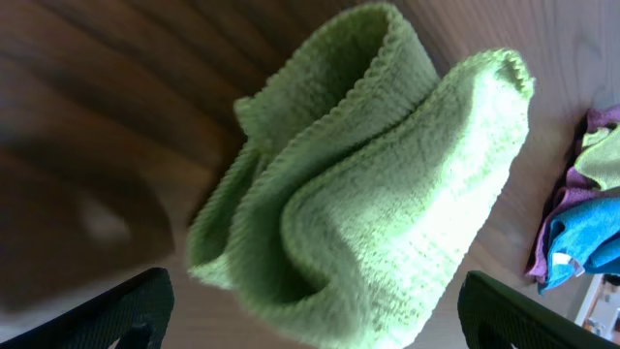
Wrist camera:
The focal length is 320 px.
left or right for the green cloth at (597,163)
Reply in plain English.

In the photo, the green cloth at (597,163) is found to the right of the gripper.

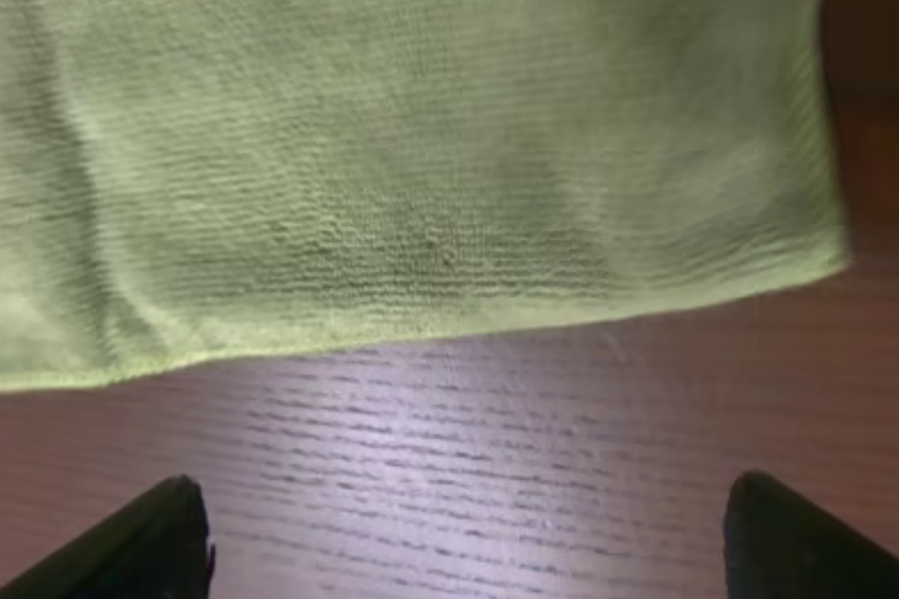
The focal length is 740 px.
left or right for the green cloth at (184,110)
Reply in plain English.

In the photo, the green cloth is found to the left of the gripper.

